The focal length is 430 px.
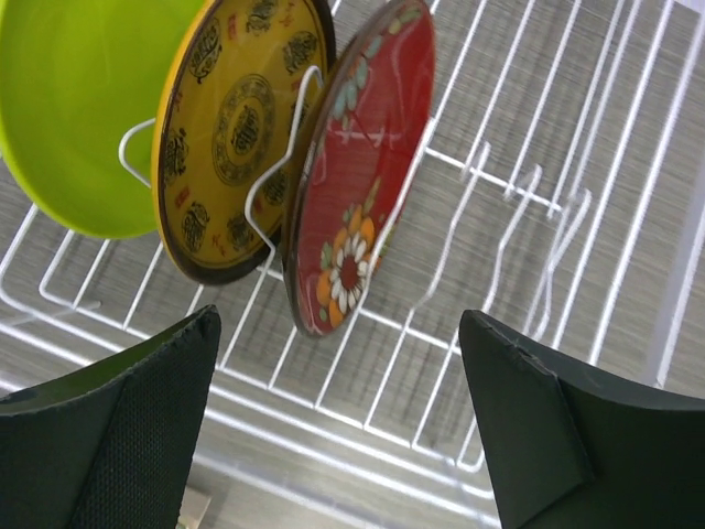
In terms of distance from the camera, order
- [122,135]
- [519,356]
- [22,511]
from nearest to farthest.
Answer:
[22,511] < [519,356] < [122,135]

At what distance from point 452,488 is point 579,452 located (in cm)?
22.3

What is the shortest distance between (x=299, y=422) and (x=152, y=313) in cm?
11.2

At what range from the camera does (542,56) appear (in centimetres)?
30.9

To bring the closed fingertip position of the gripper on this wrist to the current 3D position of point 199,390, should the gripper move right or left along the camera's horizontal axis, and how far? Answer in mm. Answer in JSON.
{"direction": "left", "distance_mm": 42}

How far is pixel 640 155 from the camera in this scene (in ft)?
1.01

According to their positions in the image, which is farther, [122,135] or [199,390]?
[122,135]

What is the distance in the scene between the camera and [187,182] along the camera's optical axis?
0.589ft

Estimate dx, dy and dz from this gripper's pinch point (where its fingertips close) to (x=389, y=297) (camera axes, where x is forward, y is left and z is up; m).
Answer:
(0.130, -0.026, -0.001)

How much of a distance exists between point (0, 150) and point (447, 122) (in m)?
0.25

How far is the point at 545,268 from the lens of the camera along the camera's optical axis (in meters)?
0.29

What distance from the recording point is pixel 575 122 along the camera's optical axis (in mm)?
306

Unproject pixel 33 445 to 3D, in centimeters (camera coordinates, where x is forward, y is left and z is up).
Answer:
(5.9, 4.4, -2.5)

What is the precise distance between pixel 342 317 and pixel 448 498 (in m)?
0.14

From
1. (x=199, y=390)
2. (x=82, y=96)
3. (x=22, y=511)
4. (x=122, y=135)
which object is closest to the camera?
(x=22, y=511)

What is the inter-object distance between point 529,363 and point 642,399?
2.6 cm

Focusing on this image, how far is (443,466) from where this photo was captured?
271 mm

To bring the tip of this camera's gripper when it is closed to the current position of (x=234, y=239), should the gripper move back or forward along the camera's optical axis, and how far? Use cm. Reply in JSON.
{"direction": "forward", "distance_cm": 8.0}

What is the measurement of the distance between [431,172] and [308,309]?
5.98 inches

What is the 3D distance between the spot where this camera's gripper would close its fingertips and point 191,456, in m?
0.06

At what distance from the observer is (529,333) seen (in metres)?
0.29

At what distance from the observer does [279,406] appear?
265 mm

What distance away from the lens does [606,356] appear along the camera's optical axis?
291 mm

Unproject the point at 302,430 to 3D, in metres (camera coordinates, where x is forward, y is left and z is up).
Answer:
(0.264, 0.031, -0.100)

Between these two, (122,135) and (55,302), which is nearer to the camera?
(122,135)

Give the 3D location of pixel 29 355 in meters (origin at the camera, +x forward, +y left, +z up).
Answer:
(0.252, 0.192, -0.052)

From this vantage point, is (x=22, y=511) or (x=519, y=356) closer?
(x=22, y=511)
